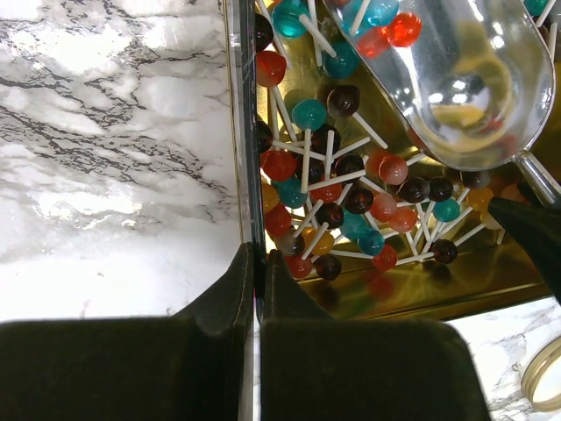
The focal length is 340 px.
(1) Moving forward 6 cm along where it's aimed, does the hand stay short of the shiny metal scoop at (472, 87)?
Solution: No.
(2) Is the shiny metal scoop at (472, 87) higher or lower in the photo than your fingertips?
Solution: Higher.
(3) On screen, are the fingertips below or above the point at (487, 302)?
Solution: Above.
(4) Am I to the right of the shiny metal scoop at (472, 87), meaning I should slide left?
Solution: No.
